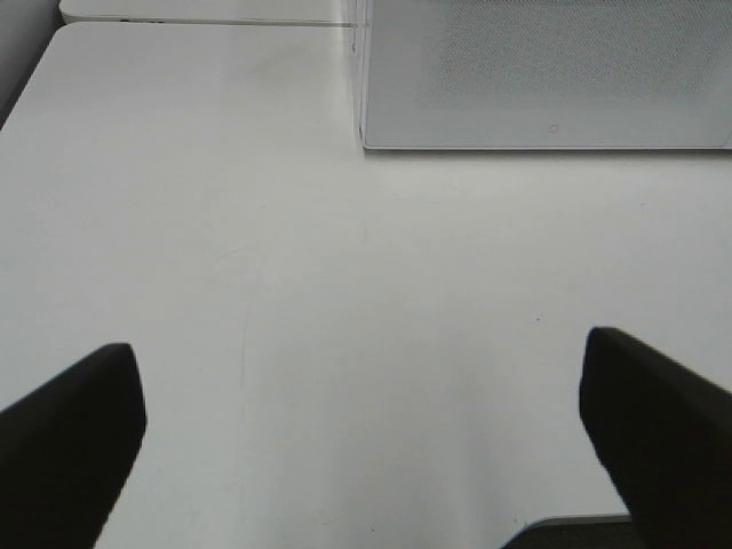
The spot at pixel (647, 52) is 0.113 m above the table.
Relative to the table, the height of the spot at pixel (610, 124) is 0.040 m.
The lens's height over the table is 0.362 m.
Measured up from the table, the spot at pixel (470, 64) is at 0.102 m.
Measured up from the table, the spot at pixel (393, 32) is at 0.133 m.
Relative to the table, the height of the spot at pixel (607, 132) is 0.030 m.
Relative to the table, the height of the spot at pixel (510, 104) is 0.063 m.
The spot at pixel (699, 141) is 0.020 m above the table.
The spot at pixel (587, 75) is 0.091 m above the table.
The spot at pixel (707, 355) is 0.000 m above the table.
